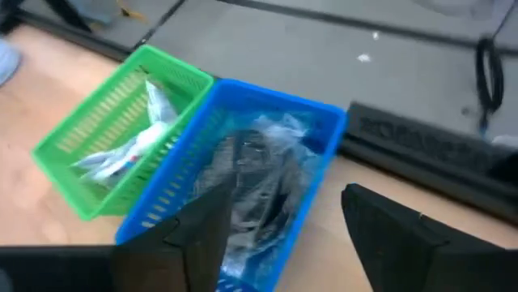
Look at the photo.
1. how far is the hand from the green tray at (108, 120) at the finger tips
Around 23.6 centimetres
